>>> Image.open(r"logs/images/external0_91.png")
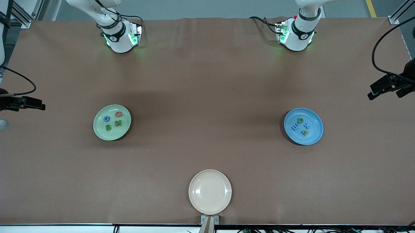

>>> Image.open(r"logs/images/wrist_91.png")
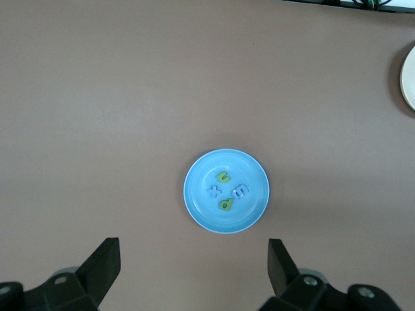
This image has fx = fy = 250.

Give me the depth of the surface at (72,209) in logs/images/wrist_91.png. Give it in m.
0.604
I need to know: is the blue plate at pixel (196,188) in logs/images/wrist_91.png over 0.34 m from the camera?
Yes.
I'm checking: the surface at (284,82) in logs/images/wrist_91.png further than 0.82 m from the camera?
No.
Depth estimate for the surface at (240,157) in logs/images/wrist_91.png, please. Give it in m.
0.594
